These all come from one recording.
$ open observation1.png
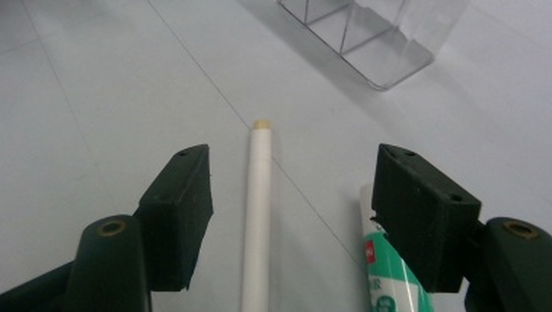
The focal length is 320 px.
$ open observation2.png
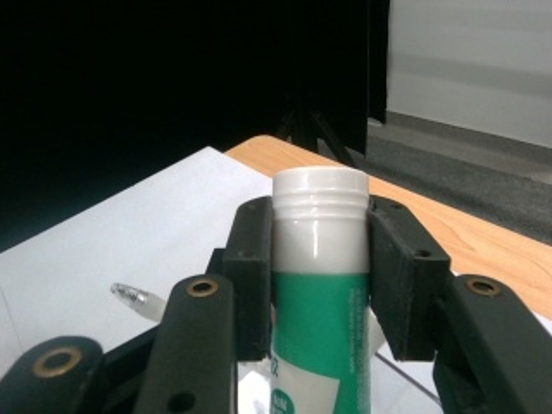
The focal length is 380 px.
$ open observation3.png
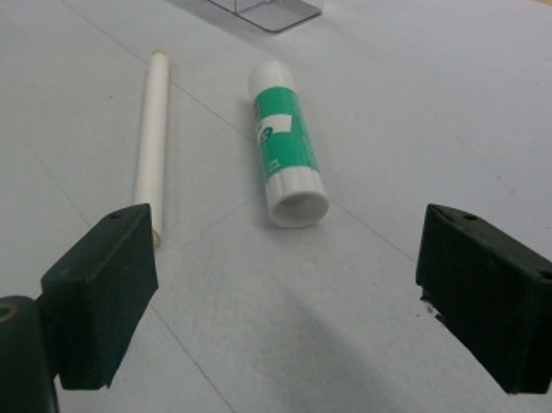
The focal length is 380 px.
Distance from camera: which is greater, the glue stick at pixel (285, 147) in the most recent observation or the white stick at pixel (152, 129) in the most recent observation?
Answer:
The white stick sits farther back.
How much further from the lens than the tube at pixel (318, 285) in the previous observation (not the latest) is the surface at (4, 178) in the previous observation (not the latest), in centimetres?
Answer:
The surface at (4, 178) in the previous observation (not the latest) sits 64.5 centimeters further back.
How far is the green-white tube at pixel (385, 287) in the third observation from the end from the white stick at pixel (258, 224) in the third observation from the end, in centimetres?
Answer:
Around 6.4 centimeters.
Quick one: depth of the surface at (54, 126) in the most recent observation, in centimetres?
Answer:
20.2 centimeters, roughly.
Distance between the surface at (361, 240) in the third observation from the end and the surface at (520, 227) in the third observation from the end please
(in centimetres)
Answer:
Best guess: 10.4 centimeters.
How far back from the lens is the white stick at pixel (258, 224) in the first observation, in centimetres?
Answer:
Maybe 16.1 centimeters.
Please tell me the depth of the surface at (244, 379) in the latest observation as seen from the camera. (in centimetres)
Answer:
That's 12.7 centimeters.
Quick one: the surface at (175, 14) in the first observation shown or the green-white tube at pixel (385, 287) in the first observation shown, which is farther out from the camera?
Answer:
The surface at (175, 14) in the first observation shown is more distant.
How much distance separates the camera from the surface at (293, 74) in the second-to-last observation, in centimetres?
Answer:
The surface at (293, 74) in the second-to-last observation sits about 131.3 centimeters away.
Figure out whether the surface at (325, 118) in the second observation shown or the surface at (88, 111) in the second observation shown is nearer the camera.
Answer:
The surface at (88, 111) in the second observation shown is nearer.
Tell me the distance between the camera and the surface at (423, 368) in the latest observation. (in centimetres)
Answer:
About 13.3 centimeters from the camera.
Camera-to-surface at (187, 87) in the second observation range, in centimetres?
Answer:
Around 97.9 centimeters.
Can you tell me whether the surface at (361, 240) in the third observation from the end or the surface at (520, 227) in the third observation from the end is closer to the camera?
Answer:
The surface at (520, 227) in the third observation from the end sits closer.
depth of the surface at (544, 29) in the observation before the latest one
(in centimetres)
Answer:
It's 119.3 centimeters away.
